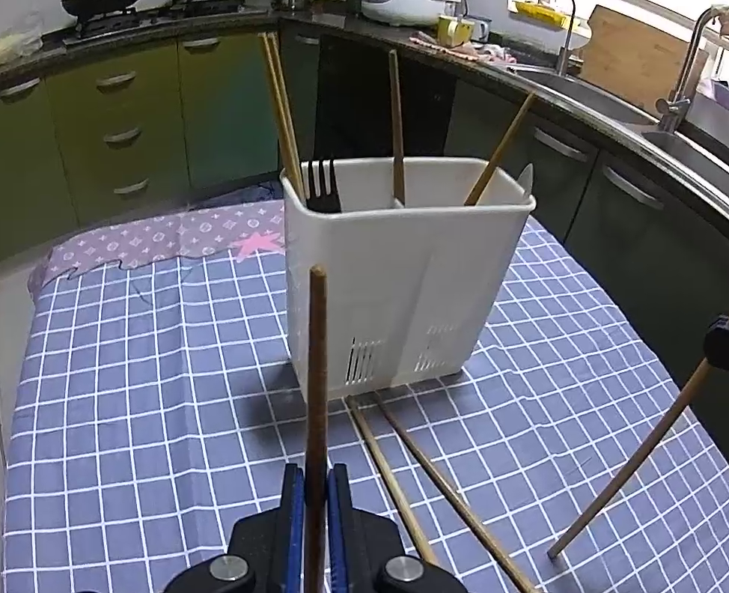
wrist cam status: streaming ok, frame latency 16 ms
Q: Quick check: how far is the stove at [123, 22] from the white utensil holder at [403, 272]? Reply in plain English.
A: The direct distance between the stove at [123, 22] and the white utensil holder at [403, 272] works out to 173.6 centimetres.
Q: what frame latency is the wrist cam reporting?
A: 16 ms
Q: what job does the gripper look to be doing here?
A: It seems to be sorting chopsticks into a holder.
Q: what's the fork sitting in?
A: the white utensil holder
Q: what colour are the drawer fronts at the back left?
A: olive green
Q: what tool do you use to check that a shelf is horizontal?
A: a spirit level
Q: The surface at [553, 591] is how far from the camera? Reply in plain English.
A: The image puts the surface at [553, 591] at a depth of 23.6 centimetres.
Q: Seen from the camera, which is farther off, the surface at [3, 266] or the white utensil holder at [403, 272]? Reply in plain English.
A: Measured from the camera, the farther of the surface at [3, 266] and the white utensil holder at [403, 272] is the surface at [3, 266].
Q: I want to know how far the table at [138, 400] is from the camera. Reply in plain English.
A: The camera is separated from the table at [138, 400] by 30.7 centimetres.
